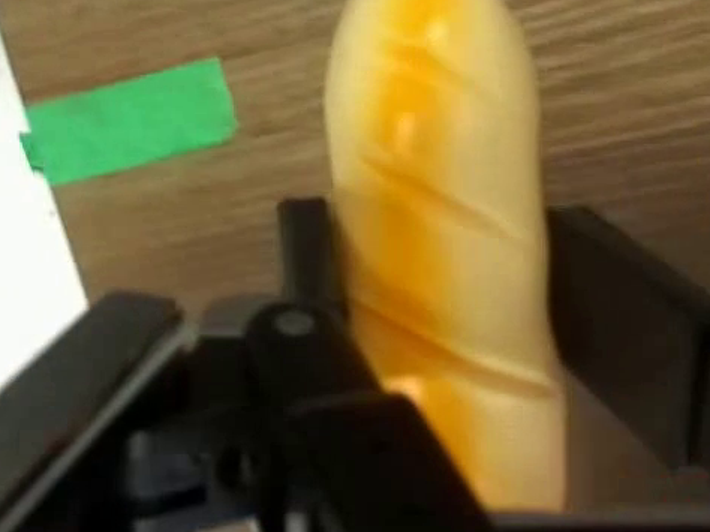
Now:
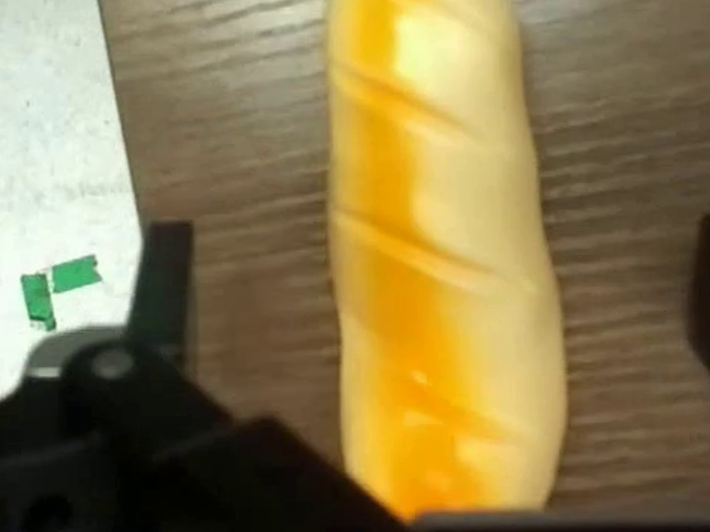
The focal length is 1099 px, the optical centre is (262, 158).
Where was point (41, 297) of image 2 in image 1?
[37, 150]
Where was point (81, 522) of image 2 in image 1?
on the gripper
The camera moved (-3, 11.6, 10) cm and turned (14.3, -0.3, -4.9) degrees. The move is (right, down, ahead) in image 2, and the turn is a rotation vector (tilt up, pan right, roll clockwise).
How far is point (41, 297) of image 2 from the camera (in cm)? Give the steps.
Match in image 1: (37, 150)
Lens distortion: small
Corrected for the turn = (37, 150) rotated by (-14.3, 0.3, 4.9) degrees = (26, 409)
Disparity in y = 409 - 297 = 112 px
Pixels from centre = 409 - 158 = 251 px
Depth = (focal length * move down - pixels from centre * move ahead) / disparity = (1099 * 11.6 - 251 * 10) / 112 = (12748.4 - 2510) / 112 = 10238.4 / 112 = 91.4 cm
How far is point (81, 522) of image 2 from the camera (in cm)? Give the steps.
Match in image 1: it moves with the camera, so can't triangulate
Estimated depth: about 11.6 cm
